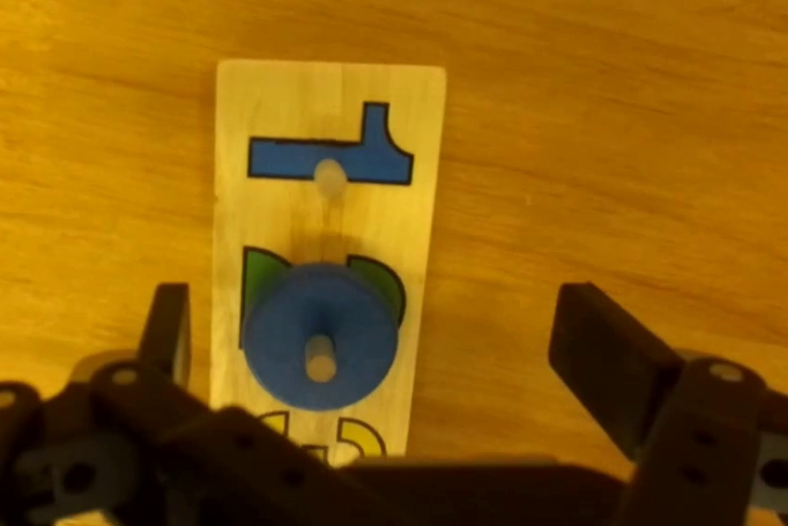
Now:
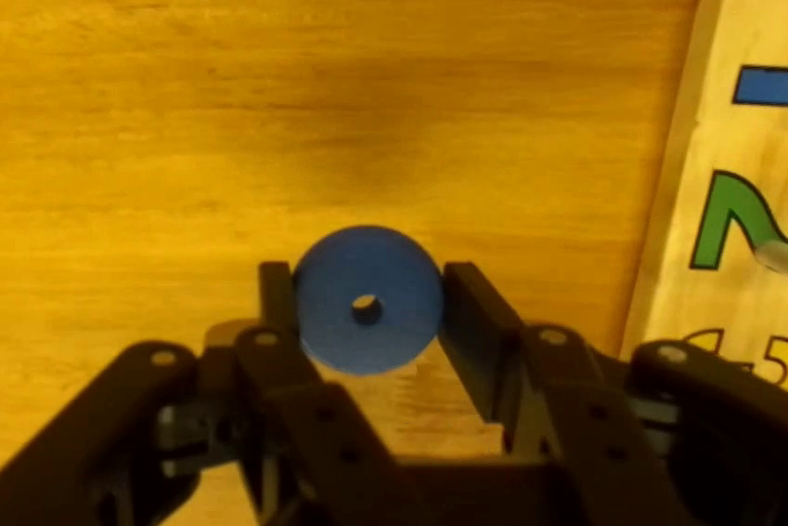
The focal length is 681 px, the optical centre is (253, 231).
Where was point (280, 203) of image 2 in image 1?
out of view
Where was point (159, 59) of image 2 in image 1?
out of view
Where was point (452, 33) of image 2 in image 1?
[152, 129]
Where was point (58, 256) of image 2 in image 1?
out of view
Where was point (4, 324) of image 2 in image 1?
out of view
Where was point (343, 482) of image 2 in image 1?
on the gripper
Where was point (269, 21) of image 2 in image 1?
out of view
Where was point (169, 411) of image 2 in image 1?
on the gripper
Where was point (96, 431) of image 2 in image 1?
on the gripper
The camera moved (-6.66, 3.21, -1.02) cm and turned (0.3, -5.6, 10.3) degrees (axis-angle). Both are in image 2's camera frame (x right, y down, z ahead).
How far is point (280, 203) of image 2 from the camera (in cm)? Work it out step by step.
In image 1: out of view, so can't triangulate
Depth ≈ 20.2 cm
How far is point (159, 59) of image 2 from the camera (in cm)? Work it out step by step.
In image 1: out of view, so can't triangulate
Depth ≈ 19.3 cm
